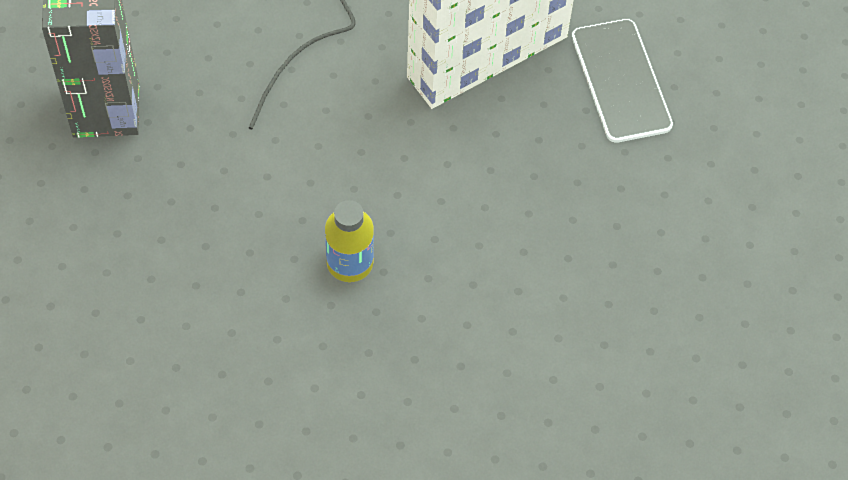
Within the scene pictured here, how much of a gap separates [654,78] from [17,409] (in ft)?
2.616

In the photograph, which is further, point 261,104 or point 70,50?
point 261,104

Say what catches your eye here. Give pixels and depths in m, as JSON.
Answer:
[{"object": "box", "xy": [93, 65], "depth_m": 1.773}]

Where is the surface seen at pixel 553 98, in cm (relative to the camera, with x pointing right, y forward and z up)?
(14.8, 193.4, 16.2)

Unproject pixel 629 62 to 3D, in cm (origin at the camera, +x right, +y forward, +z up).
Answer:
(23.7, 195.1, 20.5)

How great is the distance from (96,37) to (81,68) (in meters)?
0.058

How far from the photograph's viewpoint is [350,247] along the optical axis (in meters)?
1.747

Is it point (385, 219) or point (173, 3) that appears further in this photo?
point (173, 3)

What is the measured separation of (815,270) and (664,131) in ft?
0.757

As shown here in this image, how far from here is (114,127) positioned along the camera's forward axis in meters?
1.878

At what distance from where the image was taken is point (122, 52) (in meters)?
1.776

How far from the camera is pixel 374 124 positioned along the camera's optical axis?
1910 millimetres

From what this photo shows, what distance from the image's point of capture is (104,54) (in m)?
1.758

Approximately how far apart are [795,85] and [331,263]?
58.7cm

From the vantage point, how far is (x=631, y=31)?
6.473 feet

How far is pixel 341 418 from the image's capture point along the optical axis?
5.687 feet

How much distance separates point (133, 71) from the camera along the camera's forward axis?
1.873 metres
